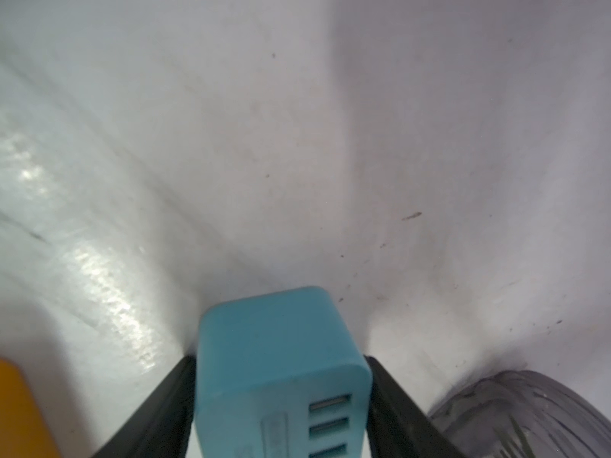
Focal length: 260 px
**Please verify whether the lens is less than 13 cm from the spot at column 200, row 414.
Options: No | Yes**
Yes

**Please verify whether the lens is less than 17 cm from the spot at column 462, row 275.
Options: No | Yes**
Yes

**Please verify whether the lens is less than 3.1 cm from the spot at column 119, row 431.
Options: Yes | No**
No

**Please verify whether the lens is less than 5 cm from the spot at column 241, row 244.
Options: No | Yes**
No

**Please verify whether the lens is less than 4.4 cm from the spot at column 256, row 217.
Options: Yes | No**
No

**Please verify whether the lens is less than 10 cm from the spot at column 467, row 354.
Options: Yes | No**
No

